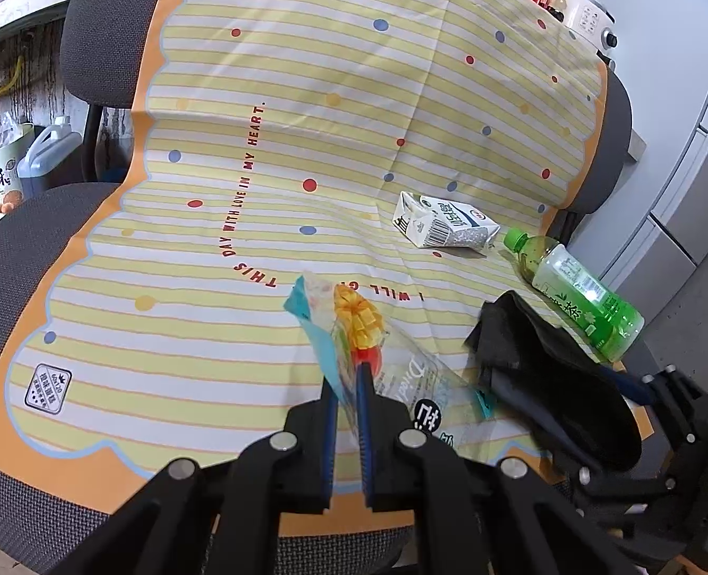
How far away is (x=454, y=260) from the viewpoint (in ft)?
1.076

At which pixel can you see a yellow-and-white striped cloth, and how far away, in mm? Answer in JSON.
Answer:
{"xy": [325, 118], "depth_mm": 298}

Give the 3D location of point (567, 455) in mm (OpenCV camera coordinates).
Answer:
(135, 103, 151)

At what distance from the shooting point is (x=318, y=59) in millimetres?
259

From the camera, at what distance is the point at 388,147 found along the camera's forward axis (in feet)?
1.068

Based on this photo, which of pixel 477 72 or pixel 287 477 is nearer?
pixel 287 477

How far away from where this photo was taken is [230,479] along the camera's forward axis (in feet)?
0.198

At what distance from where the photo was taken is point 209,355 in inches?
6.57

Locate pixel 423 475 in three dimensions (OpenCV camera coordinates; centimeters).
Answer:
(1.6, 4.3, 6.5)

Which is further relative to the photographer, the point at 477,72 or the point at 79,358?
the point at 477,72

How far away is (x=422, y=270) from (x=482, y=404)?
136 mm

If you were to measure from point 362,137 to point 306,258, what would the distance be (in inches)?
6.17

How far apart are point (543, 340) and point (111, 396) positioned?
0.245 m

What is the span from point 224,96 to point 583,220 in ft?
2.724

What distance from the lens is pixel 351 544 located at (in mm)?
115

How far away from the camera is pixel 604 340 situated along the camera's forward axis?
0.270m

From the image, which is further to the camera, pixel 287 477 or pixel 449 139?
pixel 449 139

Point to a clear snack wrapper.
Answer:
[388, 361]

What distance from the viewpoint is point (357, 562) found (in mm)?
112
